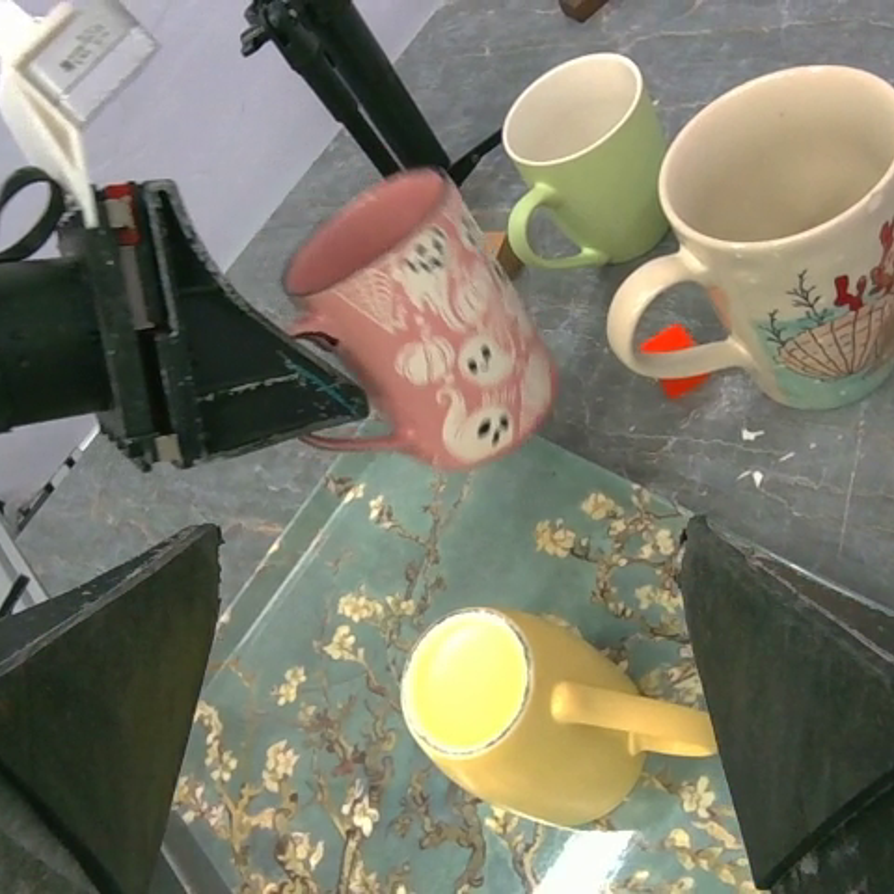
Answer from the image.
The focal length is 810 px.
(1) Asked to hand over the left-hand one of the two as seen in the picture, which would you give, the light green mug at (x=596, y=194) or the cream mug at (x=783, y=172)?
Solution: the light green mug
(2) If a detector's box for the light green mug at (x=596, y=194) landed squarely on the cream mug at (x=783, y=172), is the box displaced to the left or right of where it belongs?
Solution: right
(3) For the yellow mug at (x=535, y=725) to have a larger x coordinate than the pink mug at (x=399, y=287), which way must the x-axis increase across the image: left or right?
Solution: right
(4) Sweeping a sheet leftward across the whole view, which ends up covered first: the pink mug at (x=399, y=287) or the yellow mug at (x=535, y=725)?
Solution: the yellow mug
